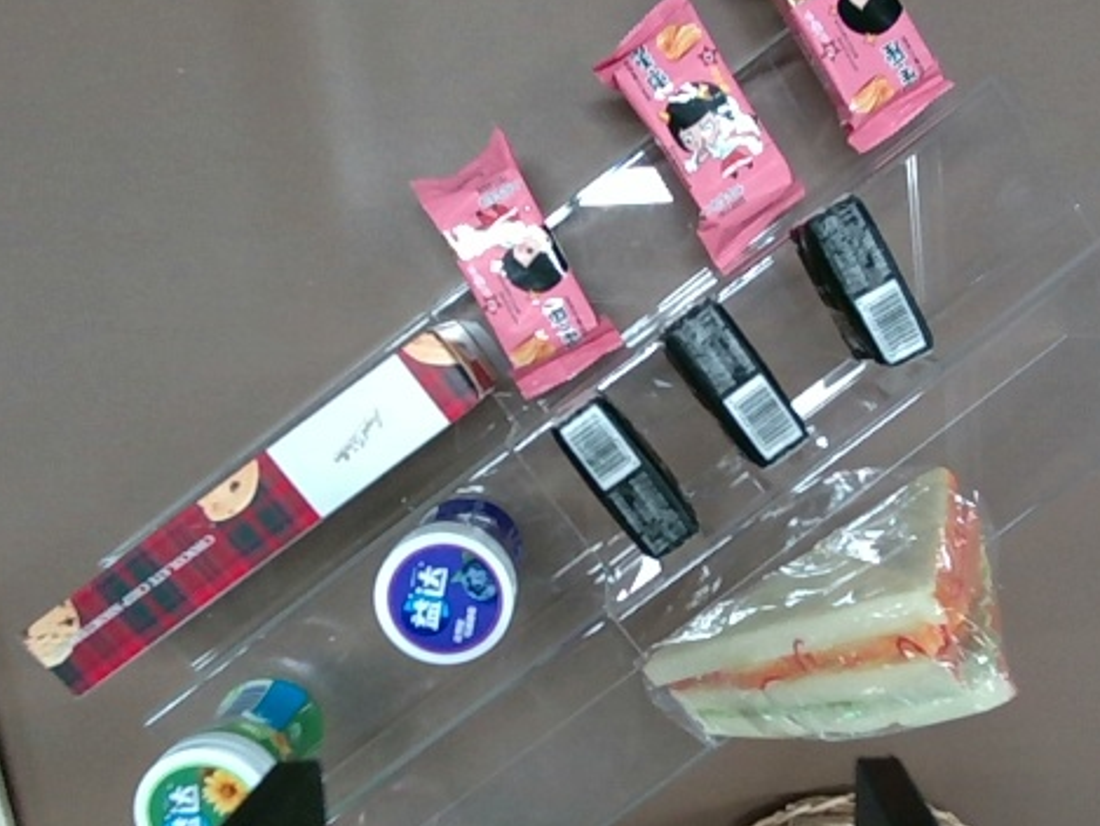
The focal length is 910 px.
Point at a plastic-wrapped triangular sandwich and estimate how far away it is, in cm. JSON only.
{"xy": [866, 637], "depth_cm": 30.1}
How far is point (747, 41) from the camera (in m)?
0.499
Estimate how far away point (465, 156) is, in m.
0.499
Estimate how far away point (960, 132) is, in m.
0.511
